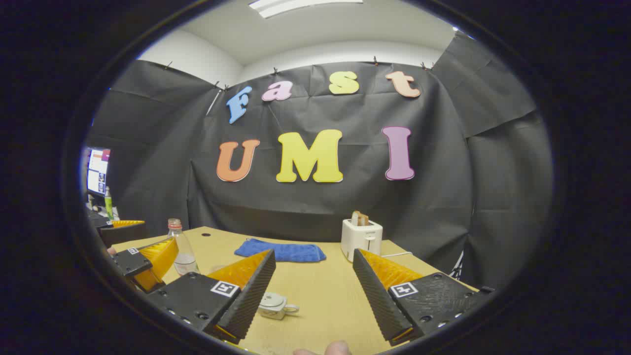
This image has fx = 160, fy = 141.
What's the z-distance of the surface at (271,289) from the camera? around 12.5 inches
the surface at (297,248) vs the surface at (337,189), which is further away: the surface at (337,189)
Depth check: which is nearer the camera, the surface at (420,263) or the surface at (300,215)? the surface at (420,263)
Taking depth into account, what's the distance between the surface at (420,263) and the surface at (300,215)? around 23.4 inches
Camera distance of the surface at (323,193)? around 29.5 inches
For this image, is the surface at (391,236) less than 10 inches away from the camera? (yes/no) no
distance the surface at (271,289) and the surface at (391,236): around 24.9 inches
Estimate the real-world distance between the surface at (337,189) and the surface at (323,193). around 2.8 inches
